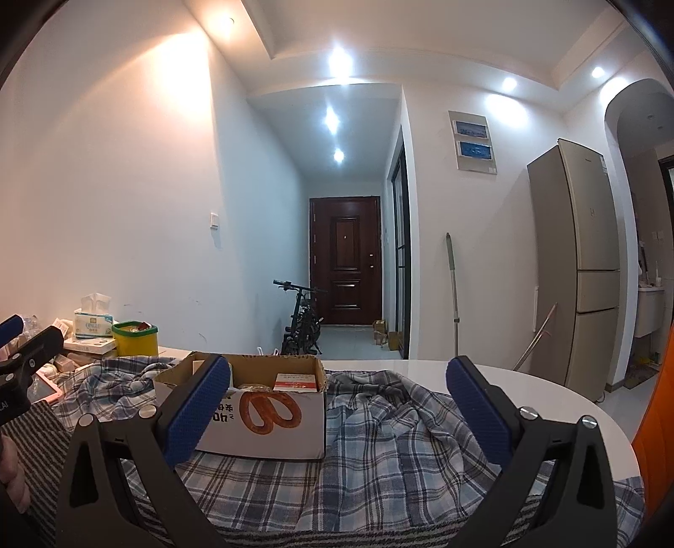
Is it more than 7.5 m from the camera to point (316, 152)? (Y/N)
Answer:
N
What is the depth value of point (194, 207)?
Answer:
1.23 m
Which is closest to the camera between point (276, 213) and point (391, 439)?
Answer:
point (391, 439)
